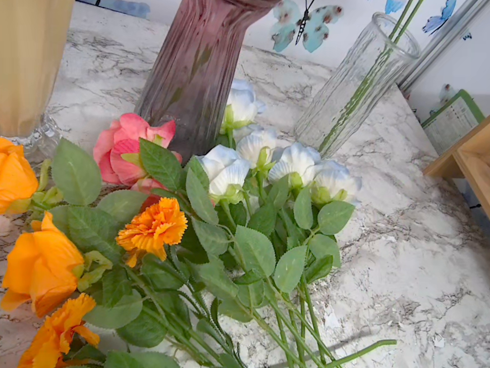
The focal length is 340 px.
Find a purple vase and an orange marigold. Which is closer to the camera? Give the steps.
Purple vase: at (181, 74), depth ≈ 33.2 cm
Orange marigold: at (158, 228), depth ≈ 28.2 cm
Compare the depths: 28.2 < 33.2
Answer: orange marigold
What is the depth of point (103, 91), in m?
0.433
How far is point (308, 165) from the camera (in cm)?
43.1
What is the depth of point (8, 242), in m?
0.304
